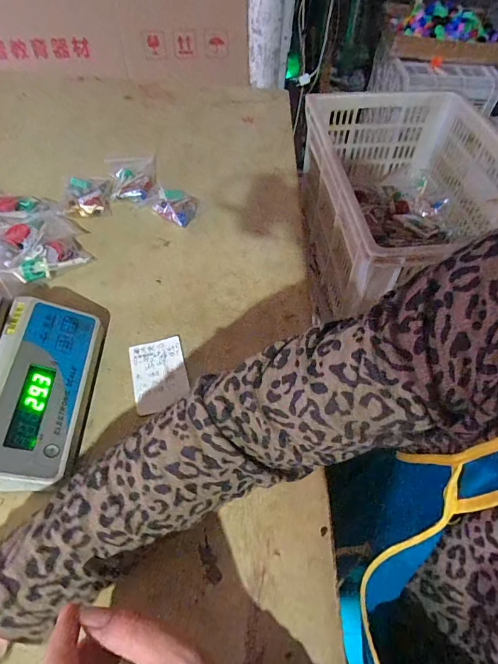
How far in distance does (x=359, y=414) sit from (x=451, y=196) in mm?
731

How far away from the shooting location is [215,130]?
783 millimetres

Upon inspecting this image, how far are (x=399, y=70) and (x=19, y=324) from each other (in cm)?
147.9

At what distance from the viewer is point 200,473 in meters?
0.281

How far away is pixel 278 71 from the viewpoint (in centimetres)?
140.2

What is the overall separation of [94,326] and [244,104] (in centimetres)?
63.5

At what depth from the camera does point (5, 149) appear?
2.305 feet

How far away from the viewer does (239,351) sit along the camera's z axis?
1.568 ft

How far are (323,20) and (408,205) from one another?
1060mm

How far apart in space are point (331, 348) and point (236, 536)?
21.2 centimetres

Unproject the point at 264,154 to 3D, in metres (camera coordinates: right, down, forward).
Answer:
(0.029, -0.331, 0.749)

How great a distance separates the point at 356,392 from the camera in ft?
0.796

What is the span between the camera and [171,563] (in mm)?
343

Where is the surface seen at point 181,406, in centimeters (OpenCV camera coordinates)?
(-5.0, 5.5, 29.5)

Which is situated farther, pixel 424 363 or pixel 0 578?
pixel 0 578

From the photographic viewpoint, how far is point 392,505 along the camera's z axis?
453mm

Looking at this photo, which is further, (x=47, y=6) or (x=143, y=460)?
(x=47, y=6)

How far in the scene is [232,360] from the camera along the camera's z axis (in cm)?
47.1

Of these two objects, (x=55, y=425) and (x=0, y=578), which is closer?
(x=0, y=578)

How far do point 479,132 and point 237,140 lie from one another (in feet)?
1.446

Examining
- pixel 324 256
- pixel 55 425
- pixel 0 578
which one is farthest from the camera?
pixel 324 256

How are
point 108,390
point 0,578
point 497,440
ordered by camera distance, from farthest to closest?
point 108,390, point 0,578, point 497,440

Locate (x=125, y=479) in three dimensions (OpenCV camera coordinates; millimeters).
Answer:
(-86, 103, 280)
